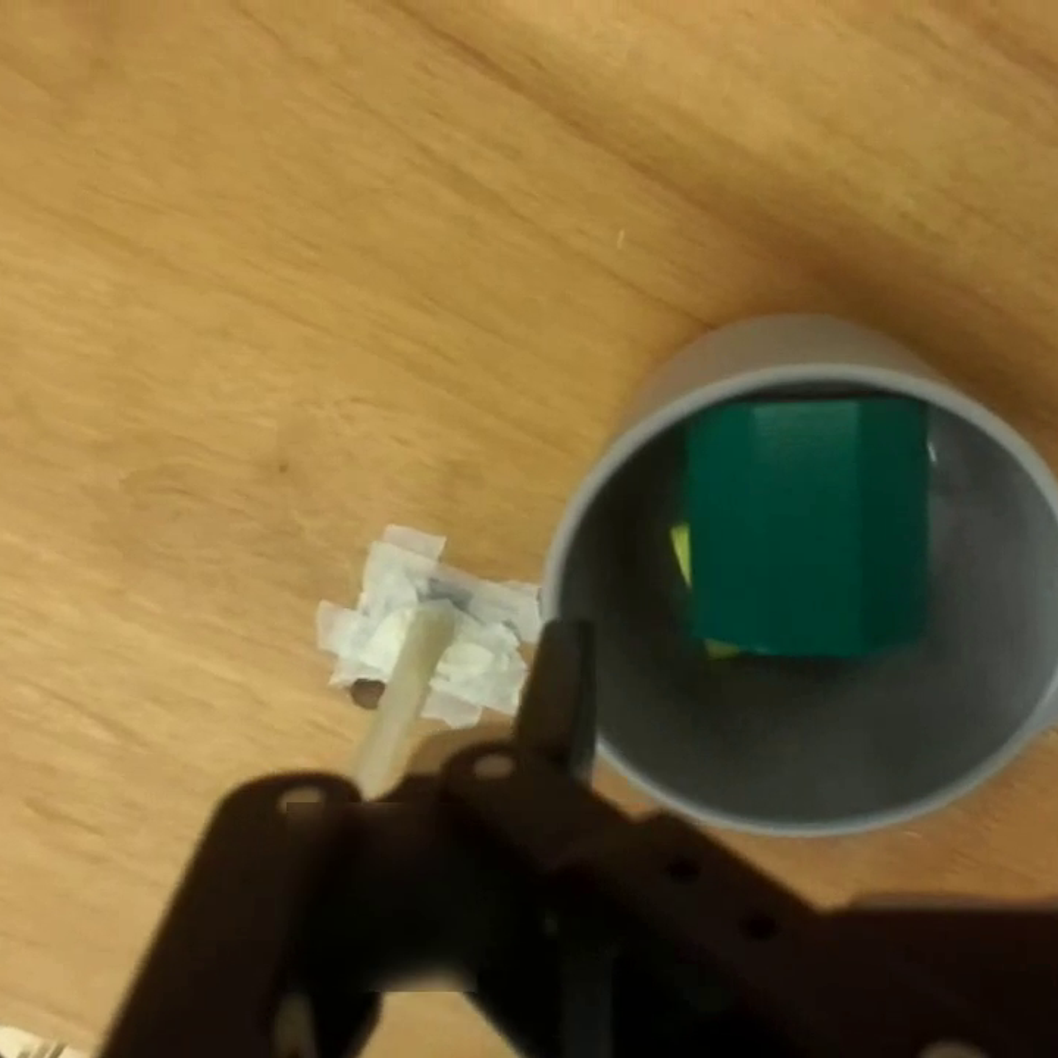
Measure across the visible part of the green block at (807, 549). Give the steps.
True size ≈ 4.3 cm
Endpoints: (807, 400), (807, 657)
Size in the image = 657 − 400 = 257 px
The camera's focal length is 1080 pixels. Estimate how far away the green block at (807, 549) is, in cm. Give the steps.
Distance from the camera = focal length × true size ÷ size in the image = 1080 × 4.3 ÷ 257 = 18.1 cm
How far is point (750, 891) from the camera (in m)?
0.089
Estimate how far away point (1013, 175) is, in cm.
19.9
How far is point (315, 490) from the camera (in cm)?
22.8
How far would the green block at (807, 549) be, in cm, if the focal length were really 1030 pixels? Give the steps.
Distance from the camera = focal length × true size ÷ size in the image = 1030 × 4.3 ÷ 257 = 17.2 cm
